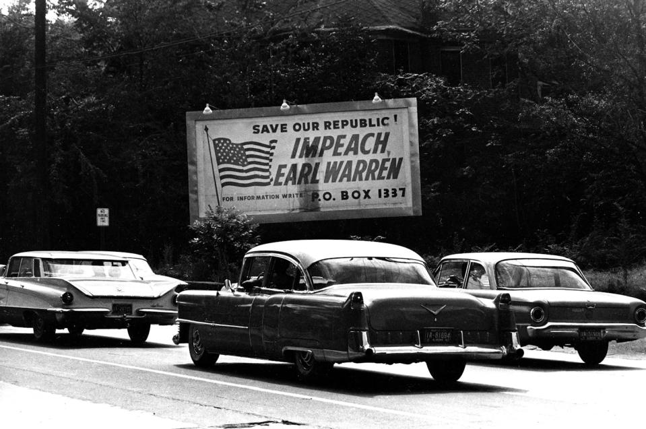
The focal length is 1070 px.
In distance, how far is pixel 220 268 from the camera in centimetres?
3178

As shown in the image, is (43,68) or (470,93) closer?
(43,68)

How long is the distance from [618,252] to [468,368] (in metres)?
12.5

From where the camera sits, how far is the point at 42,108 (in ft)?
92.3

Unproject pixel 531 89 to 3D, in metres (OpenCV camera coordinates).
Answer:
(8.45, -5.04, 43.34)

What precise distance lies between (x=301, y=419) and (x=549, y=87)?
3667cm

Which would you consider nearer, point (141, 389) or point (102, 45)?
point (141, 389)

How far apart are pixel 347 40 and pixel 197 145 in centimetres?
1141

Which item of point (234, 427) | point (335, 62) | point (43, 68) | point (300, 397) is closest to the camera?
point (234, 427)

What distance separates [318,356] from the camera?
1106cm

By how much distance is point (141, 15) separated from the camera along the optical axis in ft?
138

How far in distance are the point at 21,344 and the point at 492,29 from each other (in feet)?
94.3

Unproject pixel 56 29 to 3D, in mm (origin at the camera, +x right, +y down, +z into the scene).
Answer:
(-11006, -7635, 44312)

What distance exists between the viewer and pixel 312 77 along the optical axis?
41.6 meters

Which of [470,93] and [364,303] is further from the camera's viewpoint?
[470,93]

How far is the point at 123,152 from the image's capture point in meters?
39.9

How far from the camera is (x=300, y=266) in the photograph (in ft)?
39.2

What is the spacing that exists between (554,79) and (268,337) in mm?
30434

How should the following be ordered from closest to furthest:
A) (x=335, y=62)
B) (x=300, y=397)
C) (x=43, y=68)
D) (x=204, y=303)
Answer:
(x=300, y=397), (x=204, y=303), (x=43, y=68), (x=335, y=62)

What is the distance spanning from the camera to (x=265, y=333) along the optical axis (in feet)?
39.1

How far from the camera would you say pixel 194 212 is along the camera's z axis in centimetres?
3312

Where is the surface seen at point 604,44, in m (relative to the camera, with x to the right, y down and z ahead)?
(7.96, -4.82, 30.28)

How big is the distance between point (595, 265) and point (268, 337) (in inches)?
833
